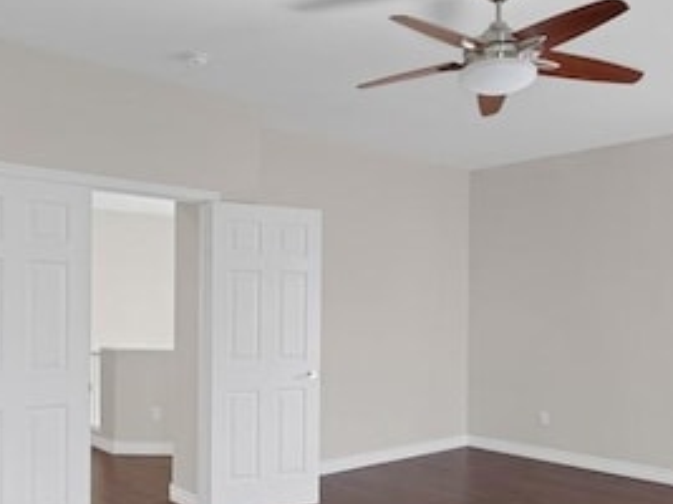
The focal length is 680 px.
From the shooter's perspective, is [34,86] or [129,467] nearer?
[34,86]

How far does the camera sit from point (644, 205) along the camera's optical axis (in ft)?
19.2

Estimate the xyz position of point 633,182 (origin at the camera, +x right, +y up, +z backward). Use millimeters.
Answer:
(2598, 584, -5946)

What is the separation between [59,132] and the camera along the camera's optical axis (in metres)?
4.05

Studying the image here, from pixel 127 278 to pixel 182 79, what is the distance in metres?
4.31

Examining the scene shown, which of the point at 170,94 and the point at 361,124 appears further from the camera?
the point at 361,124

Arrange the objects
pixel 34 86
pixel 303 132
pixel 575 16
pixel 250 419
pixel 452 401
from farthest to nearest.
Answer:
pixel 452 401 → pixel 303 132 → pixel 250 419 → pixel 34 86 → pixel 575 16

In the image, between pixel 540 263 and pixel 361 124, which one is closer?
pixel 361 124

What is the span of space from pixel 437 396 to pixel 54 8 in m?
4.93

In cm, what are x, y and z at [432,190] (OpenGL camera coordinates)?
(98, 60, -698)

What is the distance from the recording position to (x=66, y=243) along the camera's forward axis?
4076 mm

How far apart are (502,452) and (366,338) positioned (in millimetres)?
1893

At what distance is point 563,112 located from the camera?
16.9ft

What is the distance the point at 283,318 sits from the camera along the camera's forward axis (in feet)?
16.6

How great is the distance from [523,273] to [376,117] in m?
2.42

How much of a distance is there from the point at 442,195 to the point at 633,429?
290 cm

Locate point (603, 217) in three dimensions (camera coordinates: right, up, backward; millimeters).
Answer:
(2415, 287, -6129)

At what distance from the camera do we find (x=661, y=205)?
5.75 m

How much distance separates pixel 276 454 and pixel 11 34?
3177 mm

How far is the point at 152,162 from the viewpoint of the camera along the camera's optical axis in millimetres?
4419

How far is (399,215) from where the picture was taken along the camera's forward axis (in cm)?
665

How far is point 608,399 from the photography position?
596cm

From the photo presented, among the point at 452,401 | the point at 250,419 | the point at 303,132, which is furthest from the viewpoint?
the point at 452,401
